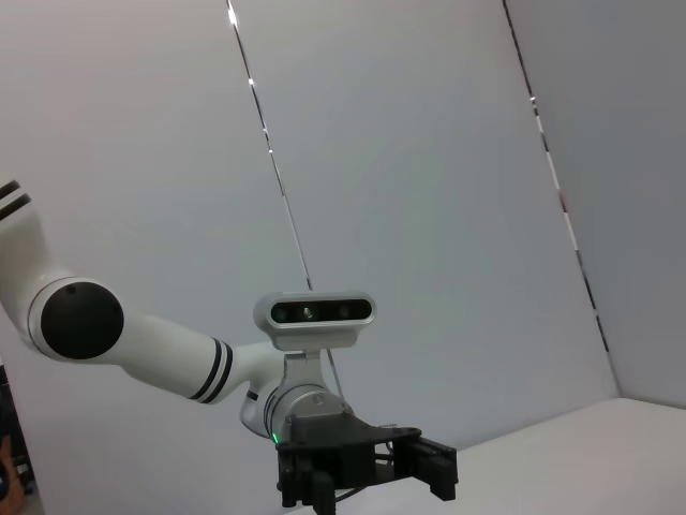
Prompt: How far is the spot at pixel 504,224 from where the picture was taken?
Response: approx. 95cm

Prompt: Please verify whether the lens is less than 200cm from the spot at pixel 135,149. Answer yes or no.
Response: yes

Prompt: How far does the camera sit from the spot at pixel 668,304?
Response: approx. 81cm

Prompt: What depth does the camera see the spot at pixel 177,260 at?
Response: approx. 87cm

